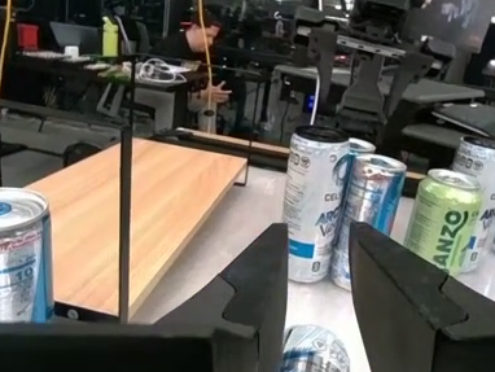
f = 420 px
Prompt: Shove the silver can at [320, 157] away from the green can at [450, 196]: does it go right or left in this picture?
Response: Left.

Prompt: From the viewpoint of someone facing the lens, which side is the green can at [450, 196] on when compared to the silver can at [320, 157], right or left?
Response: Left.

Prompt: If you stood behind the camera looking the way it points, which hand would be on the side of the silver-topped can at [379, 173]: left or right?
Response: Right.

